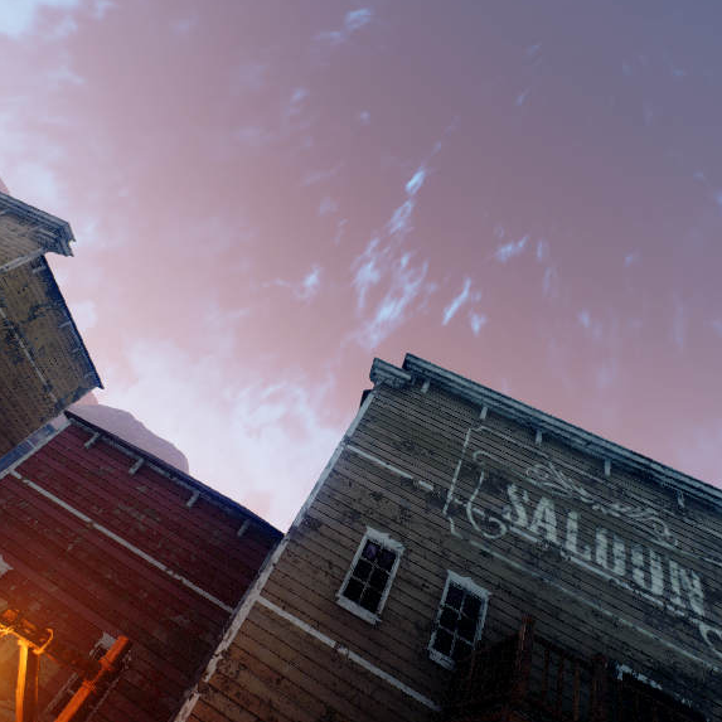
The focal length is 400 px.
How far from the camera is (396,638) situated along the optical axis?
8115 millimetres

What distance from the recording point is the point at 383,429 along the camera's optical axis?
1145 centimetres

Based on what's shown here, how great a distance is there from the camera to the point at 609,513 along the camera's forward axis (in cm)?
1076

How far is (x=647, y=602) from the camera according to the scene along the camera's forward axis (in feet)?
30.7

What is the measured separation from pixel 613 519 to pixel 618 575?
4.67ft

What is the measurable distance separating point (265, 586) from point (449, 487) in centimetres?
495

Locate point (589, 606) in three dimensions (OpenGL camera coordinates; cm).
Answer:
(506, -545, -911)

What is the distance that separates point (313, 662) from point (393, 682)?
5.03 ft

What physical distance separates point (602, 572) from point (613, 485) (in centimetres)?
265

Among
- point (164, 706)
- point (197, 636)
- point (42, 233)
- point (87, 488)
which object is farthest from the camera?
point (42, 233)

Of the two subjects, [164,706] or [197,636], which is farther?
[197,636]

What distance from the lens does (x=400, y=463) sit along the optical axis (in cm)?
1078

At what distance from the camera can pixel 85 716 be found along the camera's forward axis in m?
9.40

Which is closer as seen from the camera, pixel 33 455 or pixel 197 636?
pixel 197 636

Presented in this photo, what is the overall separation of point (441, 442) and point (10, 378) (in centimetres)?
1773

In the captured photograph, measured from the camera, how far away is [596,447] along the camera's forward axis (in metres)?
11.9

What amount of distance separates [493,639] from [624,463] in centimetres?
655

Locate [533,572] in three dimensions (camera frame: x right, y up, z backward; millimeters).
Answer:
(3971, -4859, -9402)

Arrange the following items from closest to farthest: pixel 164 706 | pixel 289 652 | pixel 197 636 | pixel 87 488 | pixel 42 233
pixel 289 652 < pixel 164 706 < pixel 197 636 < pixel 87 488 < pixel 42 233

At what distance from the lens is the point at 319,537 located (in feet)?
30.1

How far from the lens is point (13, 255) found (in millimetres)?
15246

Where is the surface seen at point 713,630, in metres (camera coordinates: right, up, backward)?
(7.87, -6.01, -9.17)

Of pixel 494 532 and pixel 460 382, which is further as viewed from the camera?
pixel 460 382
